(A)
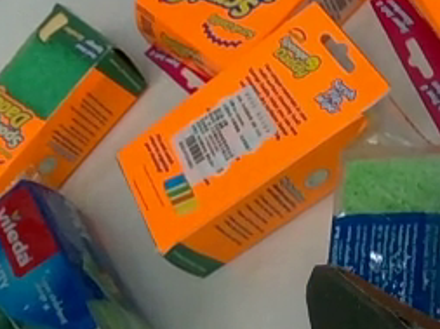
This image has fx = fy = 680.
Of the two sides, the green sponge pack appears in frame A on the right.
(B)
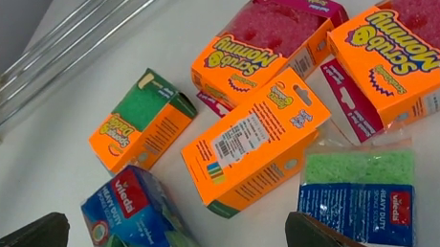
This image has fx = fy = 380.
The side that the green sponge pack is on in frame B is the right.
